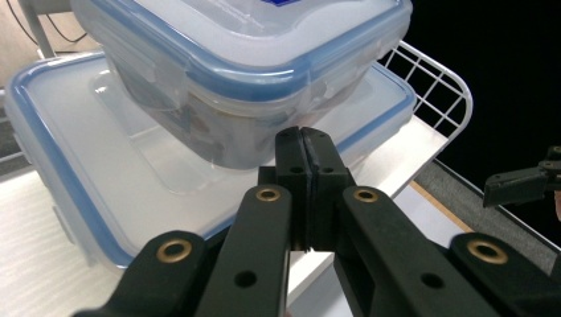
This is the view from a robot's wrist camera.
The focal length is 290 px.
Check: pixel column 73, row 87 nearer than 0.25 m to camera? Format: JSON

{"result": true}

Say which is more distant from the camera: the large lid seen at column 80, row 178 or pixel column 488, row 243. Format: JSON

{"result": "large lid seen at column 80, row 178"}

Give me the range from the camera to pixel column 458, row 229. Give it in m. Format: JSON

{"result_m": 0.469}

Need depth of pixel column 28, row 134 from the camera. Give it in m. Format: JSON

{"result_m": 0.115}

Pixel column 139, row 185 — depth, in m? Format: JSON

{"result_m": 0.117}

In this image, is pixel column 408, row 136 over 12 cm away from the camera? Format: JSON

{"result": true}

